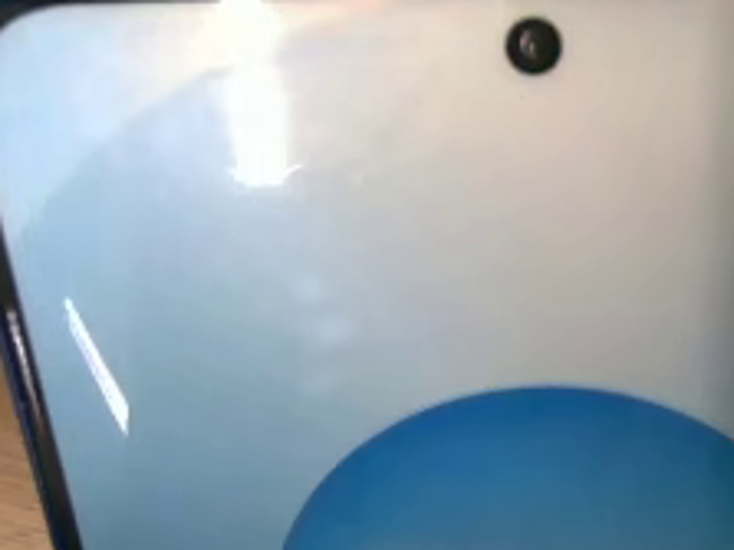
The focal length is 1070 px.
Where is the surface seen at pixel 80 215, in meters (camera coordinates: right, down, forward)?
(-0.019, -0.004, 0.078)

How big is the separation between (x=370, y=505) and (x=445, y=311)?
1.7 centimetres

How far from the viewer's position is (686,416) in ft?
0.24

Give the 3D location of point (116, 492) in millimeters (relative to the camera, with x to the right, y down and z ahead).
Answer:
(-18, 16, 84)

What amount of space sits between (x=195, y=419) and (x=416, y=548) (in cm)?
1.9

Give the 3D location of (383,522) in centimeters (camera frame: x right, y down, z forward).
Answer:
(0.1, 1.9, 8.0)

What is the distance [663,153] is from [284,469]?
36 millimetres

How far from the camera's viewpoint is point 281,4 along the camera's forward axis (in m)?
0.07

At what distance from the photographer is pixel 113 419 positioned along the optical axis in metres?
0.08

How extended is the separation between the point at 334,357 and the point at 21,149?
0.081 ft

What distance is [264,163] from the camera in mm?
74

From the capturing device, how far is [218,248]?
0.252 feet

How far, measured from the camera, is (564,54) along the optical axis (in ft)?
0.22

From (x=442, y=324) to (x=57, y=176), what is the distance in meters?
0.03

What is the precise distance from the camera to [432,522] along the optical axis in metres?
0.08

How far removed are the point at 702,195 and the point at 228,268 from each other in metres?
0.03

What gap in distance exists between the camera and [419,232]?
0.240 ft

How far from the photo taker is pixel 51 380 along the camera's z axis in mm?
82
